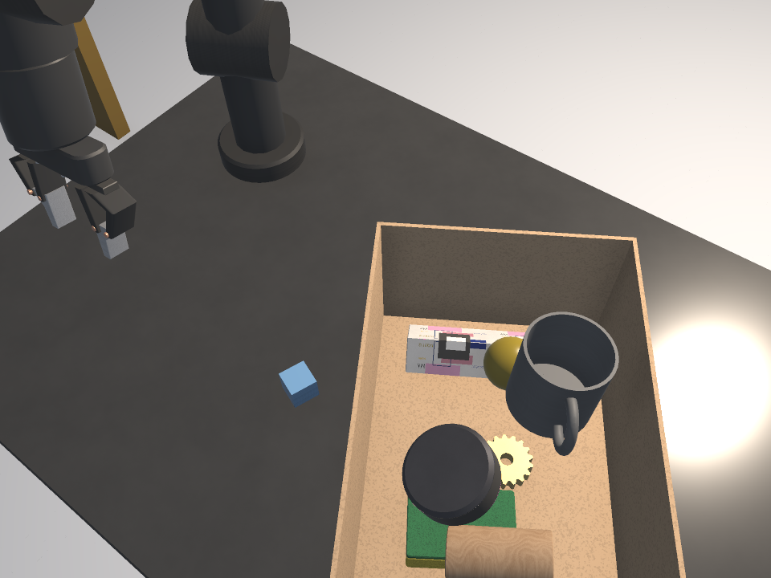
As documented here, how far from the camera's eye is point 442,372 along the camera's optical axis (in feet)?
2.54

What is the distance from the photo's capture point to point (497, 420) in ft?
2.54

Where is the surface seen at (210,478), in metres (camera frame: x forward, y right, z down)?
(0.743, -0.184, 0.200)

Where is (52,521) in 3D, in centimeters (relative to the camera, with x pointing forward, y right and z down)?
(136.3, -64.2, 44.8)

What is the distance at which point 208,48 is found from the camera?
83.6cm

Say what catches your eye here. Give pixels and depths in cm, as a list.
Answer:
- mug (566, 363): 69.7 cm
- gear (516, 459): 73.2 cm

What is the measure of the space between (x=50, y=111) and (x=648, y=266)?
2.308 feet

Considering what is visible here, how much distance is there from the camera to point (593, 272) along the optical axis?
751 mm

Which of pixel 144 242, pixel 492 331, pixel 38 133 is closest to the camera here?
pixel 38 133

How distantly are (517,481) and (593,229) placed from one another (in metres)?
0.37

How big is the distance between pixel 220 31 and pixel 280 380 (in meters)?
0.41

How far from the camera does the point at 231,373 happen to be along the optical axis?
2.678 ft

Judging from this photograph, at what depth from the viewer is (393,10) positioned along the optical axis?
232.9cm

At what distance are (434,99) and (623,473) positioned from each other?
1.57m

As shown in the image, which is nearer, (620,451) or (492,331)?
(620,451)

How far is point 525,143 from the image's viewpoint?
1.95 meters

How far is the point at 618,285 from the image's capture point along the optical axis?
2.443 ft

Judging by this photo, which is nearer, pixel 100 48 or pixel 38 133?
pixel 38 133
